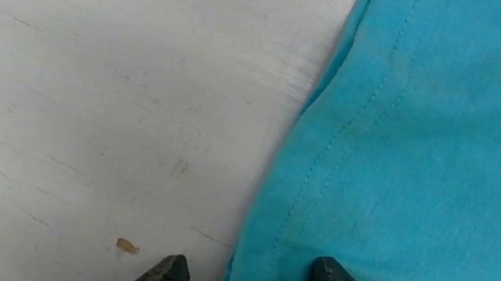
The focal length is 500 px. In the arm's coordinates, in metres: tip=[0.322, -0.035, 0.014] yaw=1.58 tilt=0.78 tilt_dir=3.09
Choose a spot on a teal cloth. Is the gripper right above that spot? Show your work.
Teal cloth: pixel (481, 156)
Spot straight below the gripper: (248, 266)
Offset right in the picture ~ 0.069 m
Offset up in the picture ~ 0.033 m
Picture right, in the arm's axes = (cos(yaw), sin(yaw)) = (cos(1.58), sin(1.58)) = (-0.009, 1.000)
Picture up, in the arm's axes = (-sin(yaw), cos(yaw)) = (-1.000, -0.009)
Move = offset right * picture right + offset up * picture up = 0.069 * (-0.009, 1.000) + 0.033 * (-1.000, -0.009) = (-0.034, 0.069) m
Goal = tip + move = (0.322, -0.035) + (-0.034, 0.069) = (0.288, 0.034) m
Length of the move = sqrt((-0.034)**2 + 0.069**2) = 0.077 m
Lined up (within 0.02 m)? 0.077 >= 0.02, so no
